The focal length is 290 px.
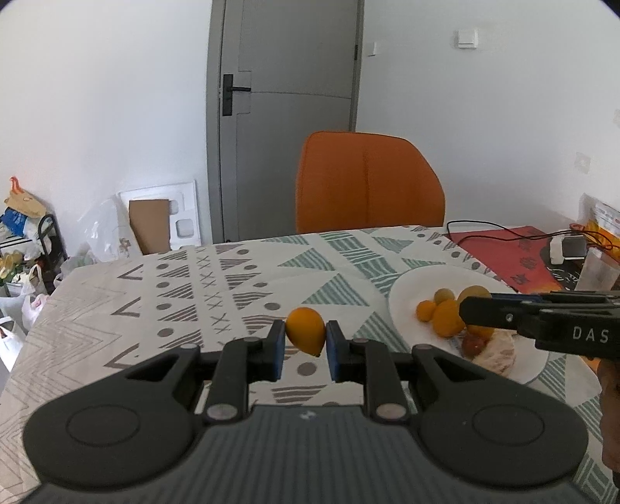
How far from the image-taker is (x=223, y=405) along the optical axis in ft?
0.201

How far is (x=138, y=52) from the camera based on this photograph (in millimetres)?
995

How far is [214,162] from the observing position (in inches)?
57.19

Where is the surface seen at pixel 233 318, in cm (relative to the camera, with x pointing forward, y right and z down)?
(30.2, -8.1, 6.4)

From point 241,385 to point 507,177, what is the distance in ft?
3.409

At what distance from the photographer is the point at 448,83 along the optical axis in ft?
2.980

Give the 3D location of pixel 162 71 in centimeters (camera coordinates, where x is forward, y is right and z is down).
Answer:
(110.7, -74.1, -96.3)

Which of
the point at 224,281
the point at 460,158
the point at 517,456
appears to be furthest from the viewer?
the point at 460,158

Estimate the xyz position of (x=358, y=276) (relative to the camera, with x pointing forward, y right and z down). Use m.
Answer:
(0.388, 0.070, 0.024)

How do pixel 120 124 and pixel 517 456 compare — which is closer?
pixel 517 456

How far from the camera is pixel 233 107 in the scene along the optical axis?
52.79 inches

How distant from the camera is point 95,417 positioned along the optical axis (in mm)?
46

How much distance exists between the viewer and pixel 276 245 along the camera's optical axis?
0.454 metres

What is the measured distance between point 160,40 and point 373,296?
5.177 ft

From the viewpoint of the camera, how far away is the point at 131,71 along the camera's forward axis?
103.9 cm

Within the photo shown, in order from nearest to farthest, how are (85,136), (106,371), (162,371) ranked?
1. (162,371)
2. (106,371)
3. (85,136)

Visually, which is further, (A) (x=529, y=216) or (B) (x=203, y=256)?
(A) (x=529, y=216)

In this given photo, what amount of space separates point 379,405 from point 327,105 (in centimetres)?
172.2

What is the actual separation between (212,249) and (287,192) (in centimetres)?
130.4

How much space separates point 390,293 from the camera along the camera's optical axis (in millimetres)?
301

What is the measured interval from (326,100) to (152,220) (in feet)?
3.924

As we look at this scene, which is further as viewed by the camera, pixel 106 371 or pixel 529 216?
pixel 529 216

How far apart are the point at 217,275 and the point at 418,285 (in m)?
0.261
